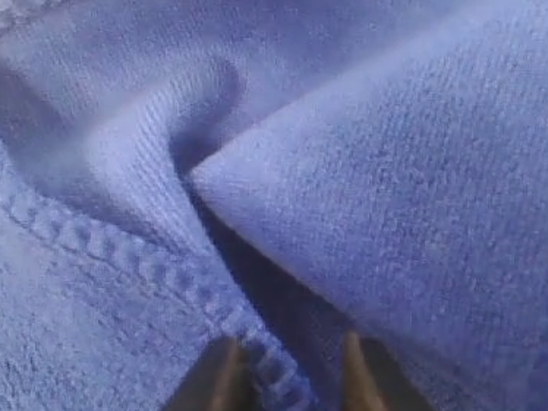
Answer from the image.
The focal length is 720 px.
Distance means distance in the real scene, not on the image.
Q: how far apart pixel [418, 331] and pixel [323, 328]
A rough figure will do.
A: Around 2 cm.
Q: Is pixel [144, 135] in excess of 9.2 cm from the lens?
A: Yes.
Q: What's the depth to pixel [317, 63]? A rough figure will do.
A: Around 15 cm.
Q: Can you tell how far pixel [41, 174] is from the camera? A rough figure will do.
A: Around 14 cm.
